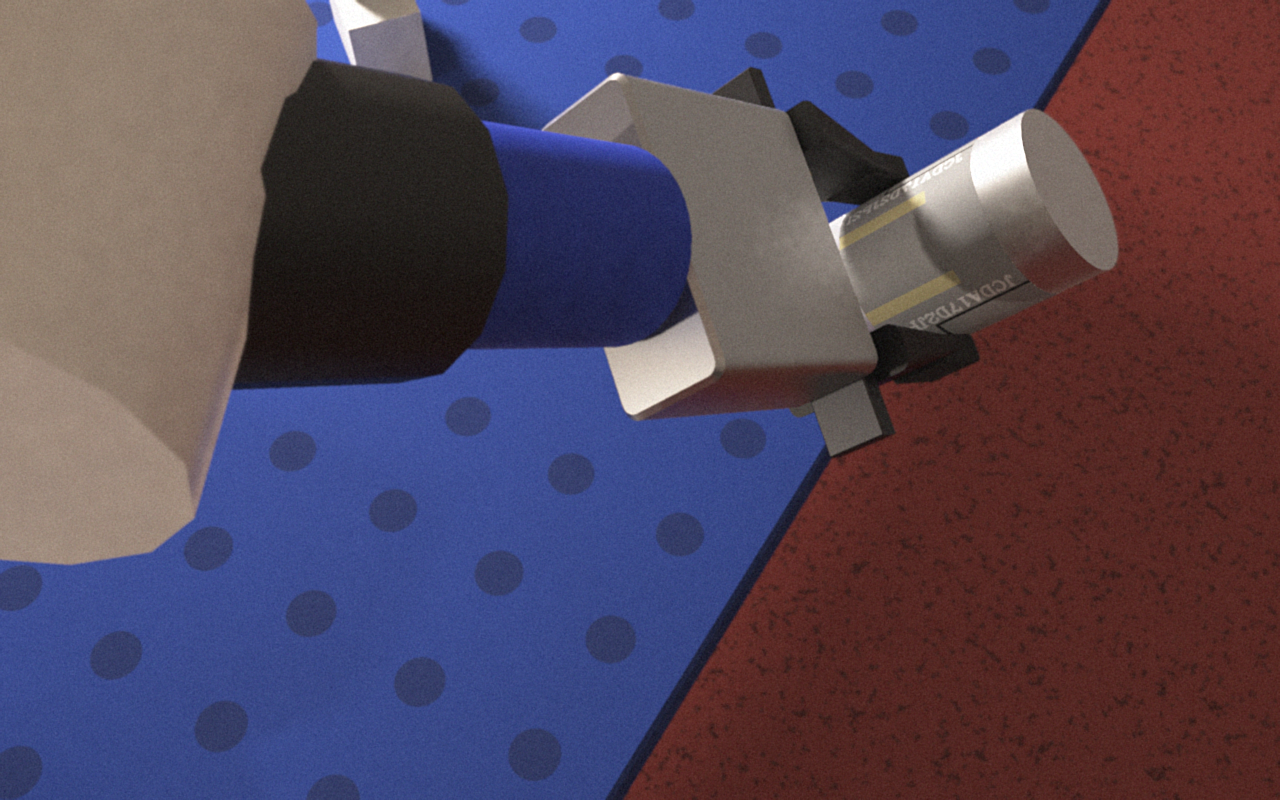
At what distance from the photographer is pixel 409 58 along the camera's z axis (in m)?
0.641

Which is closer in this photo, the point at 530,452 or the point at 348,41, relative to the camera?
the point at 530,452

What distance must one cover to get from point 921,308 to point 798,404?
0.058 m

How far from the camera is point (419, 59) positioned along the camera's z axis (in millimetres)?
644

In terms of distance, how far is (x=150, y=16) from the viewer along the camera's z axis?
16.2 cm

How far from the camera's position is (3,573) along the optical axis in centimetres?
51.6

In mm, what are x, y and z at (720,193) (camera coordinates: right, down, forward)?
(18, -46, 284)

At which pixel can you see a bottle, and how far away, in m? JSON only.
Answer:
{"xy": [980, 232], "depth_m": 0.336}

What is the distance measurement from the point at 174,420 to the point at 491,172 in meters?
0.077

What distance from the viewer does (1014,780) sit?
1.318 m

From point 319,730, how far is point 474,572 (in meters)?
0.084

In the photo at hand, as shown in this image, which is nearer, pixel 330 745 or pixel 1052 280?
pixel 1052 280

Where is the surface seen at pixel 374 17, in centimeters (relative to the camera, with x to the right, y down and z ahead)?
(-12.7, -18.4, 61.8)

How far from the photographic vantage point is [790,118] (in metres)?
0.329

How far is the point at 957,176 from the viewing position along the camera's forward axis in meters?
0.342

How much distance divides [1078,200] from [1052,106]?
1.575 meters

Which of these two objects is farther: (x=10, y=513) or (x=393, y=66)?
(x=393, y=66)

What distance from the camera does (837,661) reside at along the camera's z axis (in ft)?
4.535
